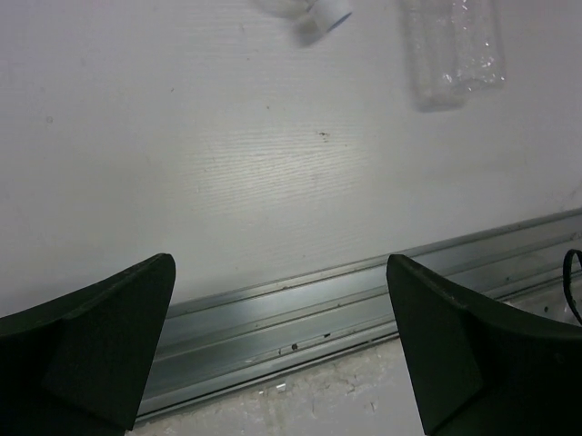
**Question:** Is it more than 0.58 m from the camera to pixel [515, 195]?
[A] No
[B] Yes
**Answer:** [A] No

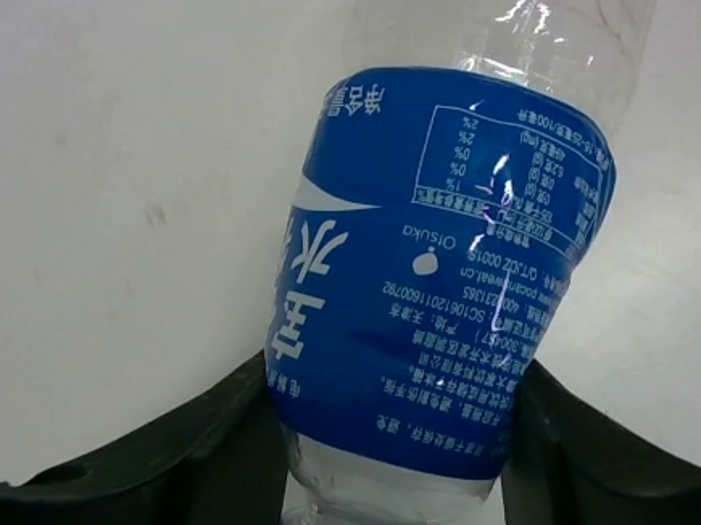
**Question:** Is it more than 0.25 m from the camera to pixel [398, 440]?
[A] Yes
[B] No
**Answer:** [B] No

